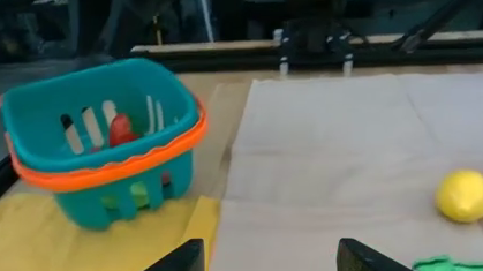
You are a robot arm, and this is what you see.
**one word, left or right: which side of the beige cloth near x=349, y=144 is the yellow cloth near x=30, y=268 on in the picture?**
Left.

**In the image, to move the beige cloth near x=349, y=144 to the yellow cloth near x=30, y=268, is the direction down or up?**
Down.

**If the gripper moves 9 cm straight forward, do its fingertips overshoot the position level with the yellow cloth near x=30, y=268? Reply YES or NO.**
NO.

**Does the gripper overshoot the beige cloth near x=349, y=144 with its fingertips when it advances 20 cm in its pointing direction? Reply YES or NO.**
NO.

